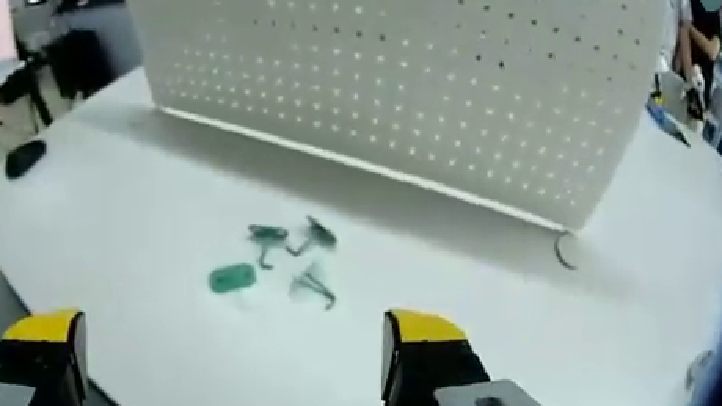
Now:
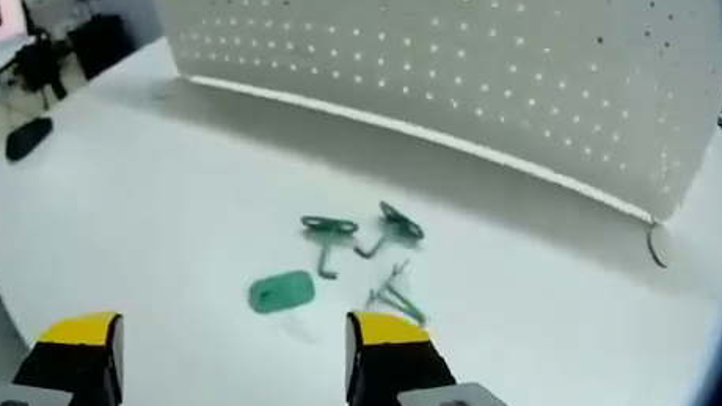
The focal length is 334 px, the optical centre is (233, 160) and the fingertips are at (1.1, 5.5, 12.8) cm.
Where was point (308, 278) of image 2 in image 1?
[251, 268]
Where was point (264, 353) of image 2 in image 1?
[216, 324]
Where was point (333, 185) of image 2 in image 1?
[272, 202]
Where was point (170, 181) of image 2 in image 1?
[148, 197]
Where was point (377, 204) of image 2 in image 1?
[304, 217]
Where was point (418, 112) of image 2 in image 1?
[361, 149]
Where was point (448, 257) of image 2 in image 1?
[356, 256]
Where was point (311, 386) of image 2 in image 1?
[251, 350]
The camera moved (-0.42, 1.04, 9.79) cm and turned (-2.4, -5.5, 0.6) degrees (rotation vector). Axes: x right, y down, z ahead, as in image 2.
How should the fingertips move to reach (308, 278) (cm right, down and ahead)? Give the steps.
Match in image 1: (251, 268)
Lens distortion: too large to triangulate
Depth by eye ≈ 21.5 cm
Right of the camera ≈ 5.1 cm
Down from the camera ≈ 8.1 cm
From the fingertips = (right, down, depth) − fingertips = (5.1, 8.1, 21.5) − (1.1, 5.5, 12.8) = (4.0, 2.6, 8.7) cm
Between the fingers? no
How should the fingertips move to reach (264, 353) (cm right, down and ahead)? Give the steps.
Match in image 1: (216, 324)
Lens distortion: too large to triangulate
Depth by eye ≈ 18.6 cm
Right of the camera ≈ 2.0 cm
Down from the camera ≈ 12.3 cm
From the fingertips = (right, down, depth) − fingertips = (2.0, 12.3, 18.6) − (1.1, 5.5, 12.8) = (0.9, 6.8, 5.8) cm
Between the fingers? no
